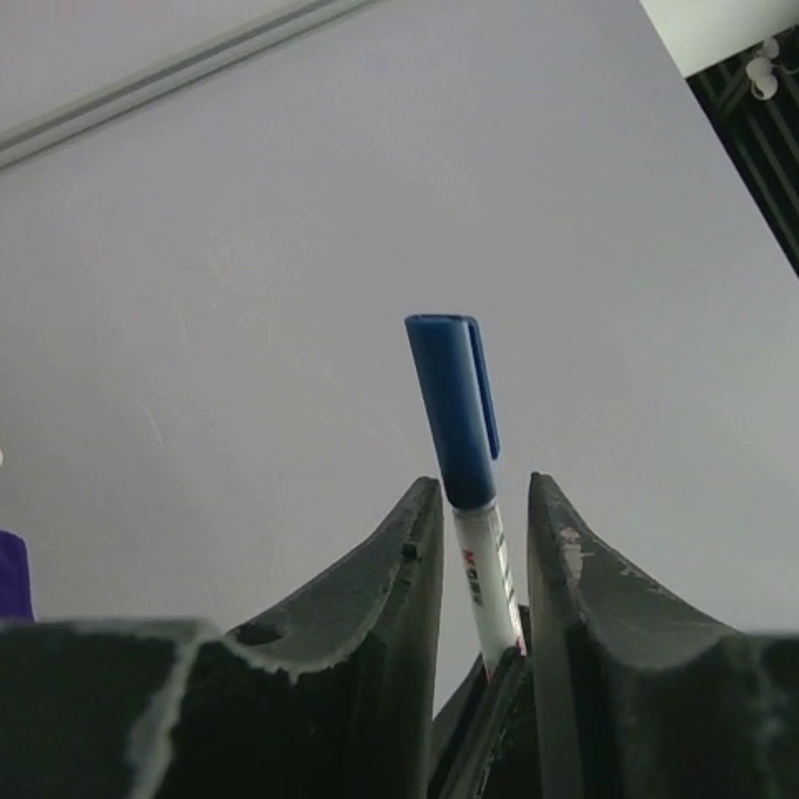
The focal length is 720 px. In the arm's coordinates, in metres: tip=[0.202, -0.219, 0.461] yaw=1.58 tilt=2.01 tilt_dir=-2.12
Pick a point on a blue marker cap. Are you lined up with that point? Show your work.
Blue marker cap: pixel (443, 337)
Going straight down, the gripper lands at: (483, 491)
Error right in the picture ~ -0.027 m
Error up in the picture ~ -0.022 m (measured in the arm's xy plane; from this camera angle, the point appears above the landing spot)
Picture right, in the arm's axes = (cos(yaw), sin(yaw)) = (cos(1.58), sin(1.58)) = (-0.009, 1.000)
Picture up, in the arm's axes = (-sin(yaw), cos(yaw)) = (-1.000, -0.009)
Move = error right * picture right + error up * picture up = -0.027 * (-0.009, 1.000) + (-0.022) * (-1.000, -0.009) = (0.022, -0.027) m
New position = tip + move = (0.202, -0.219) + (0.022, -0.027) = (0.224, -0.246) m
Distance to move = sqrt(0.022**2 + (-0.027)**2) = 0.035 m
Lined up (within 0.02 m)? 0.035 >= 0.02, so no
